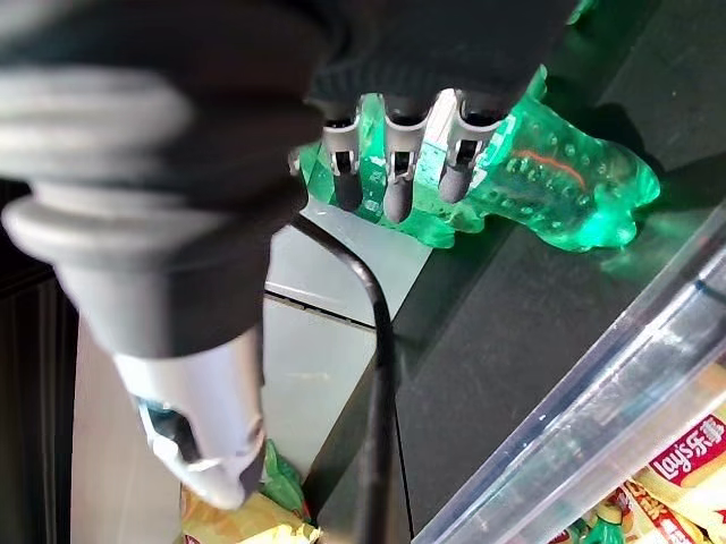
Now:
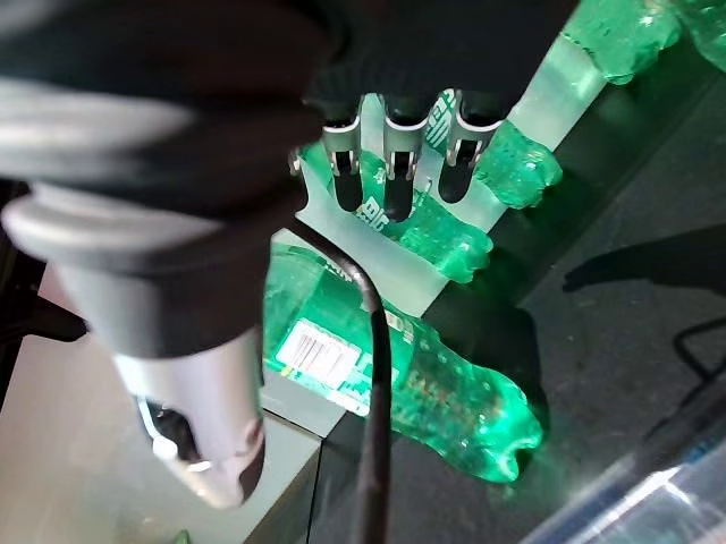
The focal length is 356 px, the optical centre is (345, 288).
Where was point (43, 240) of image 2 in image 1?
on the gripper
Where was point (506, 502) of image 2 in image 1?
[623, 267]
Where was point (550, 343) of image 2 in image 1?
[649, 110]
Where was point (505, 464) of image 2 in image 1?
[624, 223]
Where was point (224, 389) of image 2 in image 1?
on the gripper
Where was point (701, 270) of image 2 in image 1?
out of view
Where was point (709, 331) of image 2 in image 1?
out of view
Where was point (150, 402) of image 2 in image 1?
on the gripper
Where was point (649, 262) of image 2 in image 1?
out of view
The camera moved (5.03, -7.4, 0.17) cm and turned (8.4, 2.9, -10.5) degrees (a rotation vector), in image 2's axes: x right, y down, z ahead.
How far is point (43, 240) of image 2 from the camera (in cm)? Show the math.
Match in image 1: it moves with the camera, so can't triangulate
Estimated depth ≈ 4.9 cm
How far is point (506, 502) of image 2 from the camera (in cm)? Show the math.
Match in image 1: (623, 267)
Lens distortion: small
Without the rotation = (623, 267) rotated by (-8.4, -2.9, 10.5) degrees = (593, 367)
Parallax in y = 367 − 502 = -135 px
Pixels from centre = 367 − 288 = 79 px
Depth = (focal length × move down − pixels from centre × move ahead) ÷ parallax = (356 × (-7.4) − 79 × 0.17) ÷ (-135) = (-2634.4 − 13.43) ÷ (-135) = -2647.83 ÷ (-135) = 19.6 cm
